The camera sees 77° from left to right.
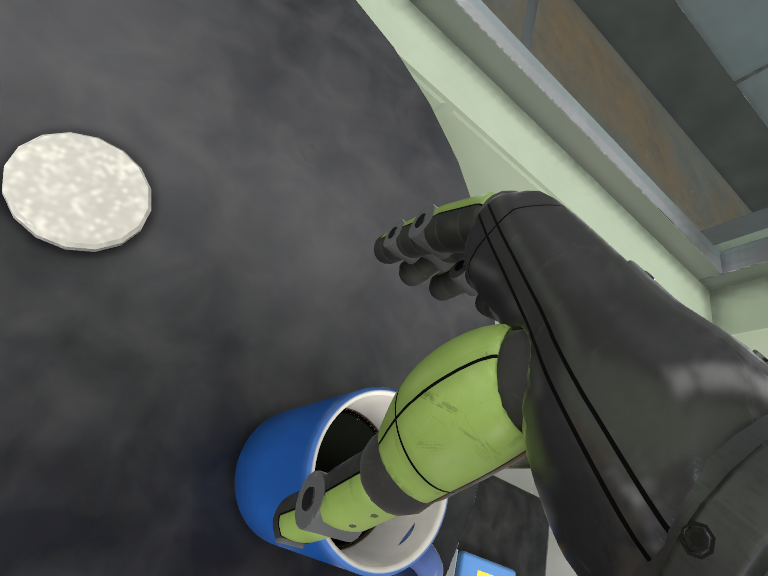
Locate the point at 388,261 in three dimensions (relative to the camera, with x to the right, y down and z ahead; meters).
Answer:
(0.002, -0.012, 0.219)

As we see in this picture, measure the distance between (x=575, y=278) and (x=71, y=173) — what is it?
0.891ft

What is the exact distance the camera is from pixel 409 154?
441 mm

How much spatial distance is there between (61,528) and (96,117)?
222 mm

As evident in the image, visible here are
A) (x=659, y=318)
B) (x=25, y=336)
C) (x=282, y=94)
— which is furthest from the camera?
(x=282, y=94)

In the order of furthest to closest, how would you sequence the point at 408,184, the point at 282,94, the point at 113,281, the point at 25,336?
the point at 408,184 → the point at 282,94 → the point at 113,281 → the point at 25,336

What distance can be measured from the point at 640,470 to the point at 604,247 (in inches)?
2.20

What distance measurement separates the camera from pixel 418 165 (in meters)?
0.44

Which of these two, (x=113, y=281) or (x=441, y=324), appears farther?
(x=441, y=324)

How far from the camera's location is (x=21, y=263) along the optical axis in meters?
0.24

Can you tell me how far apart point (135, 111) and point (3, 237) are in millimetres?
110

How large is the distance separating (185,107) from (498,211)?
10.70 inches

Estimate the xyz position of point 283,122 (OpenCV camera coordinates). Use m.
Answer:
(-0.077, -0.126, 0.366)

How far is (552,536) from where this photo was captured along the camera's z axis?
1407 mm

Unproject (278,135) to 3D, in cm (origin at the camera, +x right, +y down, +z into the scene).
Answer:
(-7.9, -11.4, 36.0)

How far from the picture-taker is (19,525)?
212 millimetres

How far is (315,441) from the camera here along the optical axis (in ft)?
0.67

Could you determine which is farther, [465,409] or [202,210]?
[202,210]

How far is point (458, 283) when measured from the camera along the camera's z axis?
0.22 metres

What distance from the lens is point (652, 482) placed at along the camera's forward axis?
0.07 metres

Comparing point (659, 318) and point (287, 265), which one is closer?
point (659, 318)

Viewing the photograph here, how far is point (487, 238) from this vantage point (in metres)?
0.12

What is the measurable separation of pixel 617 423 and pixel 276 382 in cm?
25.4
